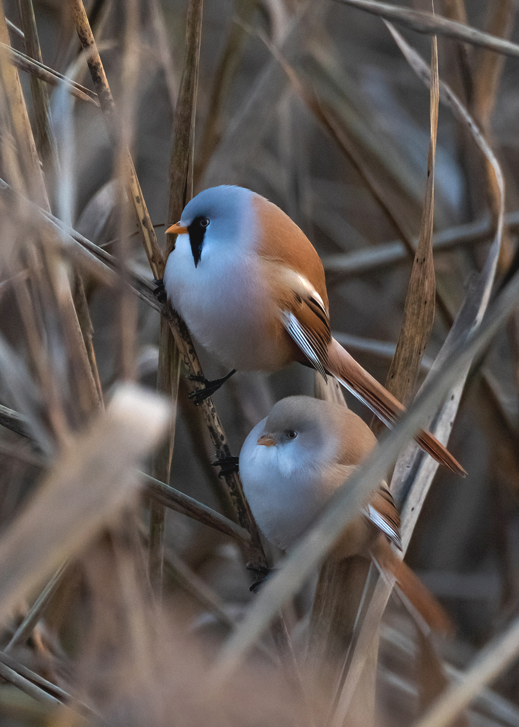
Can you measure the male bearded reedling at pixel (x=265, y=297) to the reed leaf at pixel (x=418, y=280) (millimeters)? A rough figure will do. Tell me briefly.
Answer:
65 mm or so.
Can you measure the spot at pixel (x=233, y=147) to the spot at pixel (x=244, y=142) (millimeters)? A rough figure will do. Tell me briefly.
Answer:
Roughly 5 mm.
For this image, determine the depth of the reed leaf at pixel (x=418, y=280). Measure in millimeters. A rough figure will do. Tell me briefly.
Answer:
Somewhere near 351 mm.
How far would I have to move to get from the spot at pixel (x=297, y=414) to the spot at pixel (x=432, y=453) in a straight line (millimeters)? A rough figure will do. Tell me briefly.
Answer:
Somewhere around 58 mm.
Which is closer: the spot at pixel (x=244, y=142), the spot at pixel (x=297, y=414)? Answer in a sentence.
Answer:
The closer one is the spot at pixel (x=297, y=414).
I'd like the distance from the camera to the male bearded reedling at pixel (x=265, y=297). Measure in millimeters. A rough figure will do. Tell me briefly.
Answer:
Close to 389 mm.
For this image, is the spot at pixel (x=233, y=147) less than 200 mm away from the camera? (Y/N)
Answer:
N
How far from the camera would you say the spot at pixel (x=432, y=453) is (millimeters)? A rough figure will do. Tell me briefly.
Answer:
About 355 mm.
